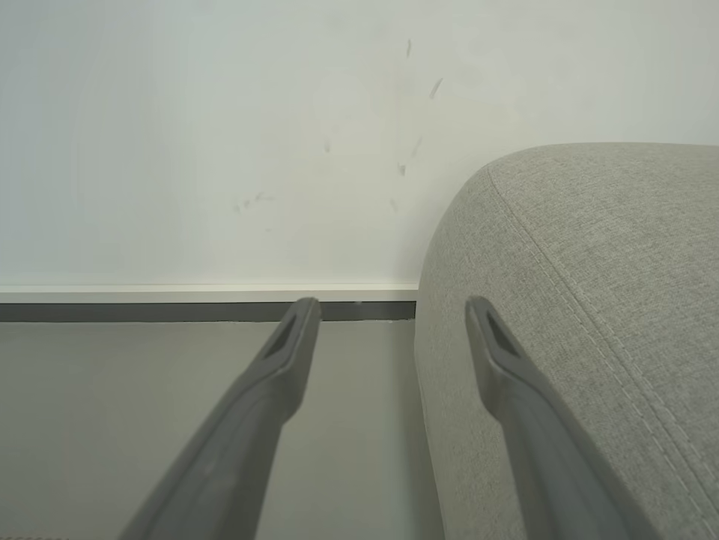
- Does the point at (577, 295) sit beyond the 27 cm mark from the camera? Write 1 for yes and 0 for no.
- 0
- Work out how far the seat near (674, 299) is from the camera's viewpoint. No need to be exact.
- 13 cm
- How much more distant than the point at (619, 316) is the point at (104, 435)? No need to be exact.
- 30 cm
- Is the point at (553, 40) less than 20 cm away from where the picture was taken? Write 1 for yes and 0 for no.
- 0
